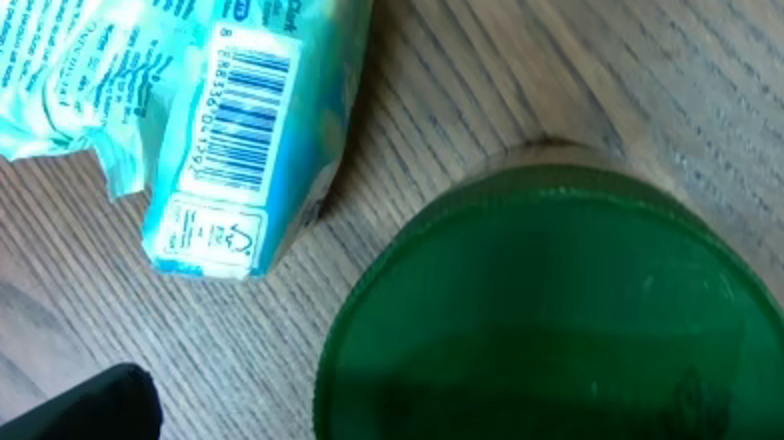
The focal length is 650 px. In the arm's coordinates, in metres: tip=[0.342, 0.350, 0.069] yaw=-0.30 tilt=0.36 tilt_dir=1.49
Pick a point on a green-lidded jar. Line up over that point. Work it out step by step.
Green-lidded jar: at (563, 383)
Going straight down, the gripper lands at: (473, 401)
Error right in the picture ≈ 0.013 m
Error up in the picture ≈ 0.010 m
Picture right, in the arm's axes = (cos(yaw), sin(yaw)) = (cos(-0.30), sin(-0.30)) = (0.955, -0.296)
Picture up, in the arm's axes = (-sin(yaw), cos(yaw)) = (0.296, 0.955)
Move = error right × picture right + error up × picture up = 0.013 × (0.955, -0.296) + 0.010 × (0.296, 0.955) = (0.015, 0.006) m
Goal = tip + move = (0.342, 0.350) + (0.015, 0.006) = (0.357, 0.356) m
Distance to move = √(0.015² + 0.006²) = 0.016 m
Lined up to begin with (within 0.02 m)? 0.016 < 0.02, so yes
